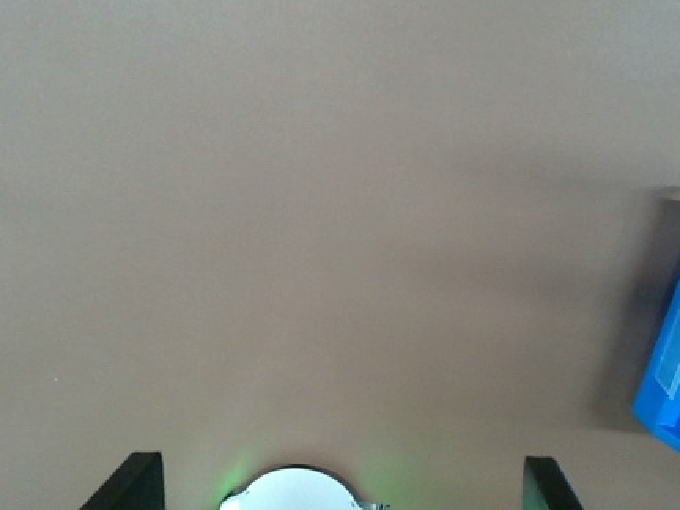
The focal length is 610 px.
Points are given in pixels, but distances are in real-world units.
measured distance point (x=397, y=348) to point (x=73, y=507):
44.7 cm.
closer to viewer point (x=602, y=471) vs point (x=254, y=44):
Point (x=254, y=44).
d(point (x=317, y=455), point (x=602, y=471)):
32.6 cm.
point (x=73, y=507) depth (from camera):
75.0 cm.
farthest of point (x=22, y=32) and point (x=317, y=455):
Point (x=317, y=455).
distance from camera to point (x=167, y=247):
63.2 cm.
